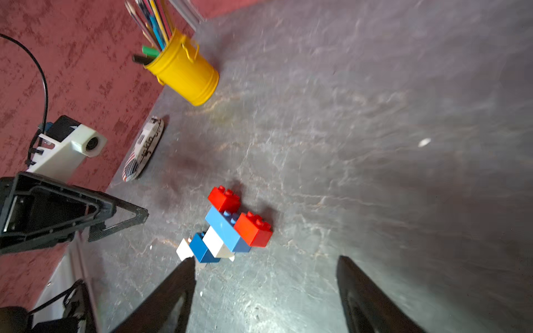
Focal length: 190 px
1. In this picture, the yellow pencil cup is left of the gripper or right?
Left.
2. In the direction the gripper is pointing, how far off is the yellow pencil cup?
~0.338 meters.
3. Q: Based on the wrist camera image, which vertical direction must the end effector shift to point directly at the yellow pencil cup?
Up.
